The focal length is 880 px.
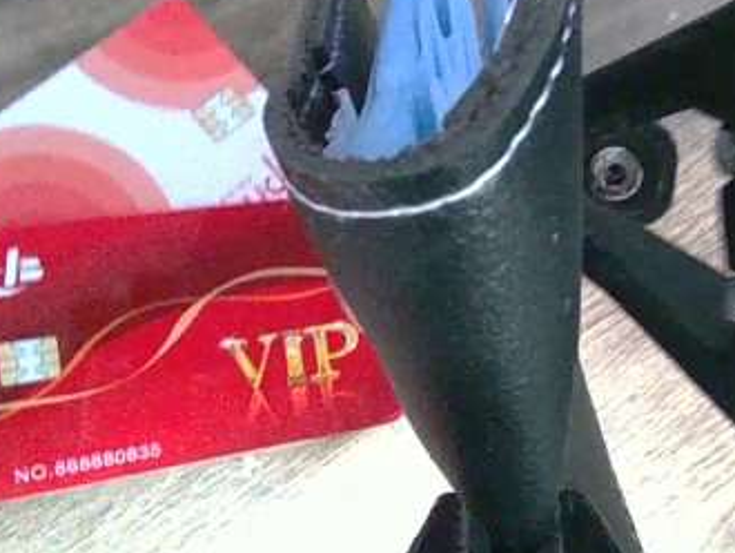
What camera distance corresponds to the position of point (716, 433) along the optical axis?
221 millimetres

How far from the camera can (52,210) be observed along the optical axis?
0.192 m

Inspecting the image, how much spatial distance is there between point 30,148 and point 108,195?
0.018 metres

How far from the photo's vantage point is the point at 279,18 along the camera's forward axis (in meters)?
0.205

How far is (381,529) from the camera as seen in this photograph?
0.201 m

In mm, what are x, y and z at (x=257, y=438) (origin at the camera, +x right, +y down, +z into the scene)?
(-23, 34, 196)

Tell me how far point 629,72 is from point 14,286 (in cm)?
13.1

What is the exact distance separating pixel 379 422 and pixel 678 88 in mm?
115

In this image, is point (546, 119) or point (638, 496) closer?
point (546, 119)

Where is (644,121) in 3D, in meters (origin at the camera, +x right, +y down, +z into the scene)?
(0.039, -0.022, 0.119)

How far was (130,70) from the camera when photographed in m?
0.197

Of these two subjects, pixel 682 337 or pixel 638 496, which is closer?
pixel 682 337

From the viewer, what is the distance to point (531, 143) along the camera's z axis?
0.176ft

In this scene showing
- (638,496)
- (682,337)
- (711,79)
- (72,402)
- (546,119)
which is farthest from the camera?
(638,496)

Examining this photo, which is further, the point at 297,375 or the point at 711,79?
the point at 297,375

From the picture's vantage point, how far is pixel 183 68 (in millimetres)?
199

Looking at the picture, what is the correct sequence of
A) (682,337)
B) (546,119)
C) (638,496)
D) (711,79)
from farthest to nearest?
(638,496) > (682,337) > (711,79) > (546,119)

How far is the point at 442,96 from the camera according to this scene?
0.254 feet

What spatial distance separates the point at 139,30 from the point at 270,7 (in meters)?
0.029

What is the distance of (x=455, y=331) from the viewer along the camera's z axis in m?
0.059

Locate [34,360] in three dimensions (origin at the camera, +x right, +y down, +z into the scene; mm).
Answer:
(-66, 16, 188)

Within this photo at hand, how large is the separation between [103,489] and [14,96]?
3.26 inches

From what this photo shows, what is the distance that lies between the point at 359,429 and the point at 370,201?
0.509ft
